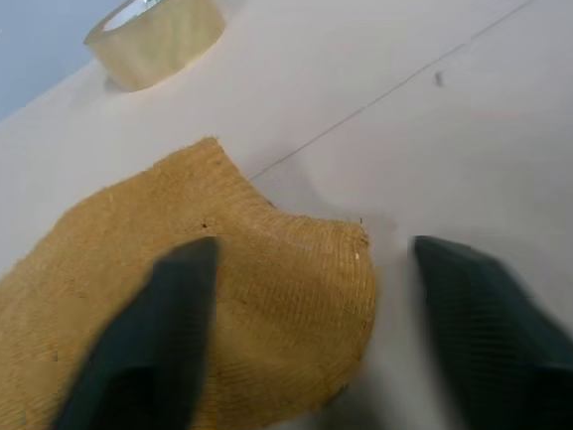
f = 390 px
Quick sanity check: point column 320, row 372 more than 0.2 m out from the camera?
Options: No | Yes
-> No
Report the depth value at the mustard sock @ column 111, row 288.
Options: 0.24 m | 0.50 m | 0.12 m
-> 0.12 m
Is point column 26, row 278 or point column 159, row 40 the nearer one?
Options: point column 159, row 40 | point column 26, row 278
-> point column 26, row 278
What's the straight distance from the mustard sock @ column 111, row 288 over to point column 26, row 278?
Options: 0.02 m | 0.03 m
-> 0.03 m
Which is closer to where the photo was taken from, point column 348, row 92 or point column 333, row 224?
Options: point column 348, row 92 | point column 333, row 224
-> point column 333, row 224
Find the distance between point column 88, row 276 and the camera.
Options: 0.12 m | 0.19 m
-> 0.12 m
